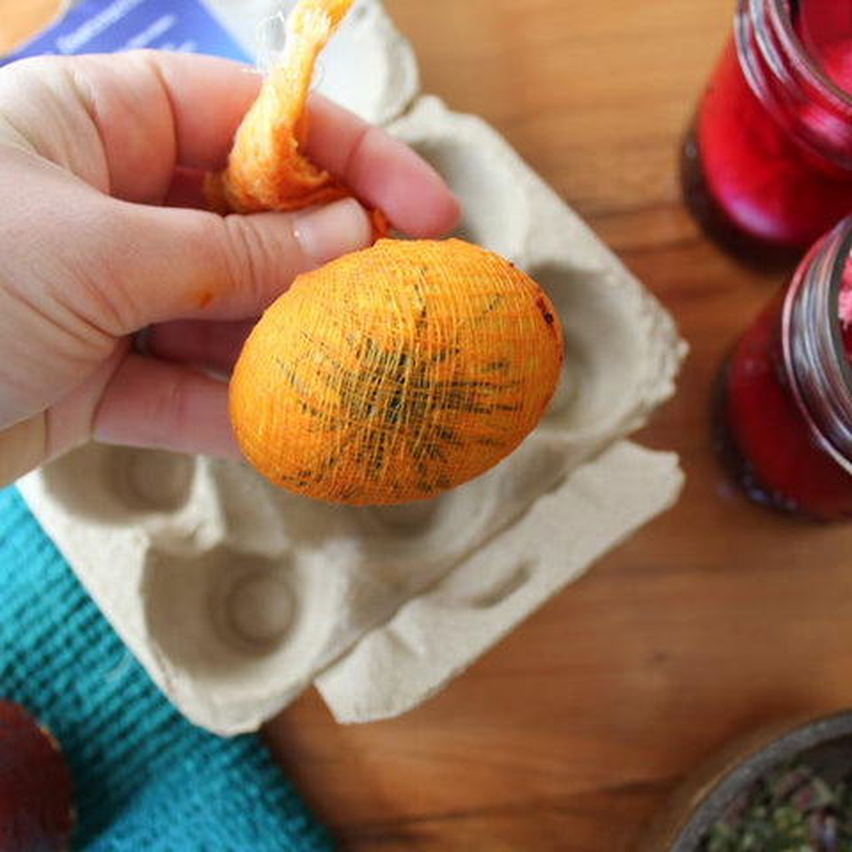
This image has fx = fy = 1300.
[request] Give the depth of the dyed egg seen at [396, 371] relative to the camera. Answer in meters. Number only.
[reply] 0.212
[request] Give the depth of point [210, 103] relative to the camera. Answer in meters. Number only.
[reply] 0.276
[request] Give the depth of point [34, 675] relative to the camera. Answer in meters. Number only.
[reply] 0.314
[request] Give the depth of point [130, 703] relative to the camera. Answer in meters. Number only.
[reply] 0.312
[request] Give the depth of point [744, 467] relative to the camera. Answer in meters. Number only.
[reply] 0.318
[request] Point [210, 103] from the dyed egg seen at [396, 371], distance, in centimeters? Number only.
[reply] 9.6
